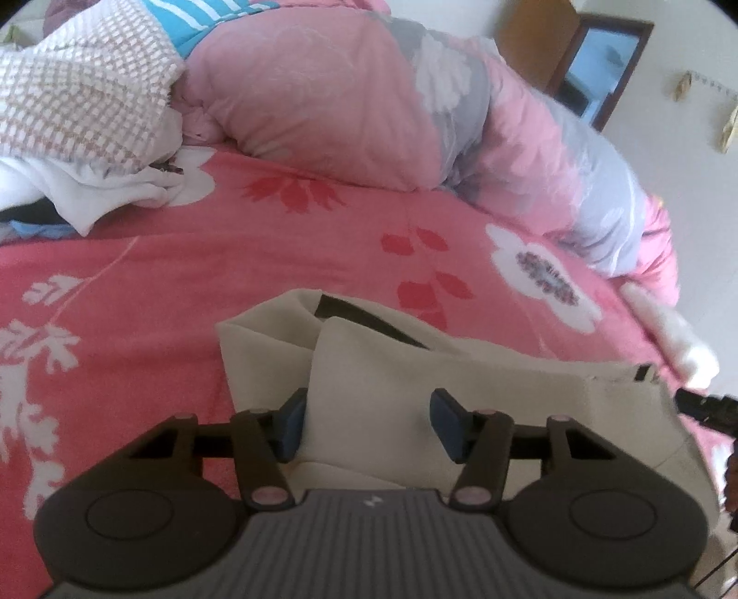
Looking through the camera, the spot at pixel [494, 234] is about 53.0 centimetres away.
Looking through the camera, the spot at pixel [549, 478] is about 6.1 centimetres away.
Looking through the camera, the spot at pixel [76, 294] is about 15.9 centimetres away.
